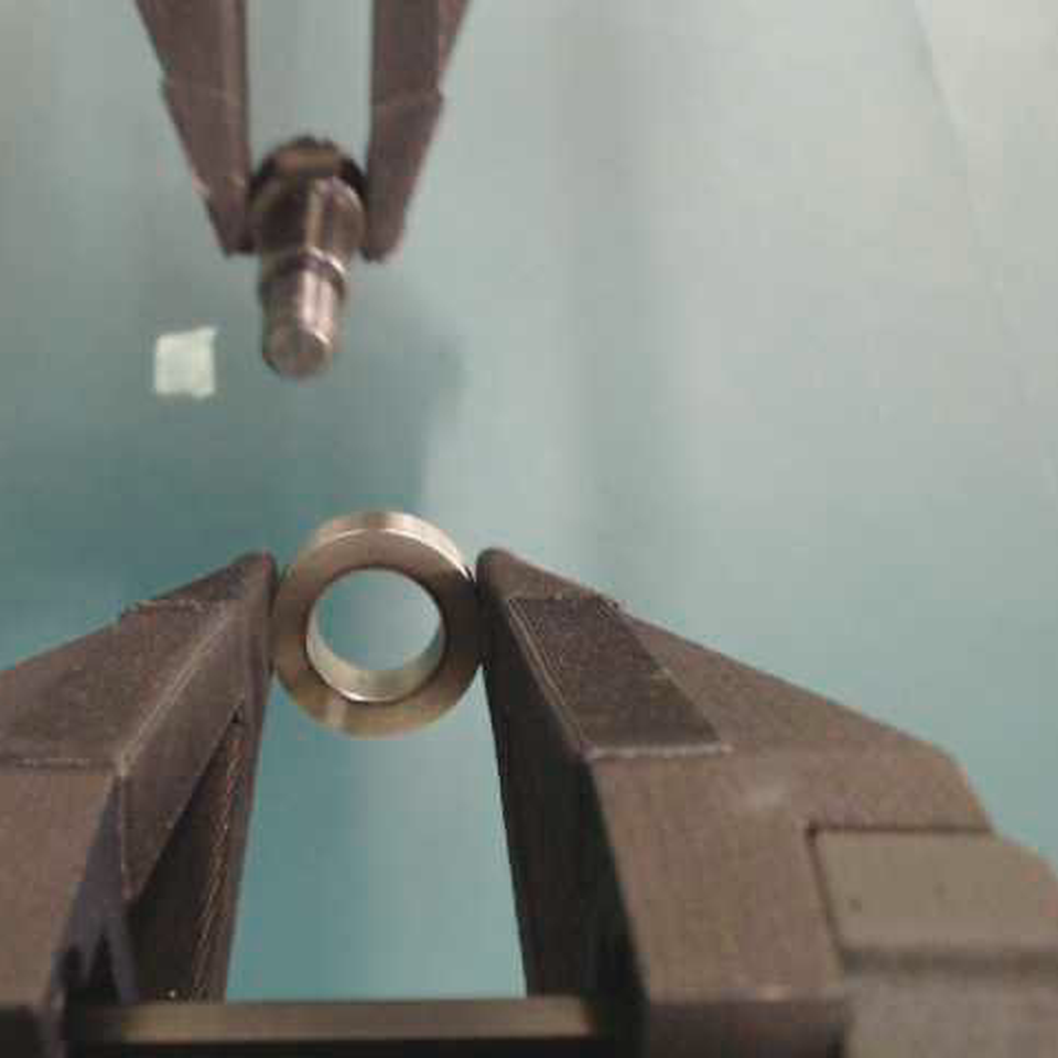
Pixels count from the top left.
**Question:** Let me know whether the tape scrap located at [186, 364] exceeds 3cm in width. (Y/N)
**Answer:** N

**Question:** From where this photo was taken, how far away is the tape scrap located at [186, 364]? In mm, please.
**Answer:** Roughly 284mm.

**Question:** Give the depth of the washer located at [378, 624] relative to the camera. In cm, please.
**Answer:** It's 26.2cm away.

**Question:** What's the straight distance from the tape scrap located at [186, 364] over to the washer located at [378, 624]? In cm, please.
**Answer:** Close to 6.8cm.

